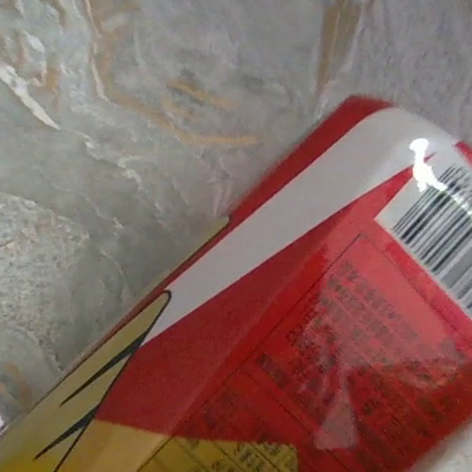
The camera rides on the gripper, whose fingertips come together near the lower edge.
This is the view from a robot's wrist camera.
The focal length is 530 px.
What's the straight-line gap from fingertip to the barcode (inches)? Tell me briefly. Measured from the fingertips, the barcode is 2.1 in away.
